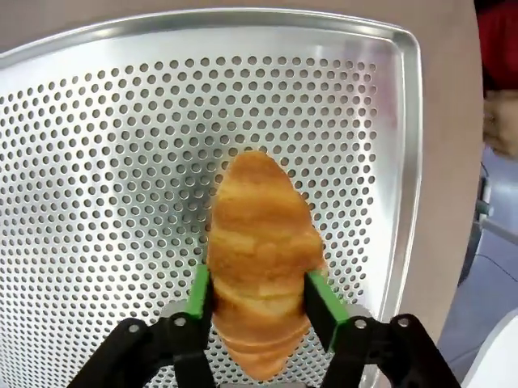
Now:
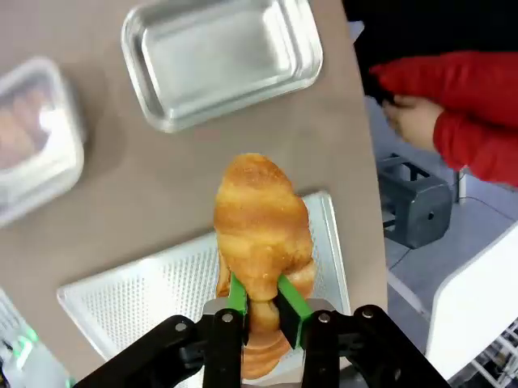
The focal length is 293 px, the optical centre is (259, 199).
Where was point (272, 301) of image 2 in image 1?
moved
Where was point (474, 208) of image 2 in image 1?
[482, 271]
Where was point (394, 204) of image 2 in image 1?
hidden
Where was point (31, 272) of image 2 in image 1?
out of view
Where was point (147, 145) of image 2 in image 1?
out of view
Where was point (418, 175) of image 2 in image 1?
hidden
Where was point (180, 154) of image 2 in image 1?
out of view
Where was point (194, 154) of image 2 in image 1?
out of view
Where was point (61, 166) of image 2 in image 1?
out of view
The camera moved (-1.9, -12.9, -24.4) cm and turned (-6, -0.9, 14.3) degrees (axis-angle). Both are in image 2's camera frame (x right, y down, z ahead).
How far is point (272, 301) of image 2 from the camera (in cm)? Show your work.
Same point in image 1: it moved, so can't triangulate
Depth by eye: about 12.3 cm
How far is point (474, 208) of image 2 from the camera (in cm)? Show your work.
Same point in image 1: (482, 271)
Lens distortion: too large to triangulate
Depth by eye: about 172.4 cm
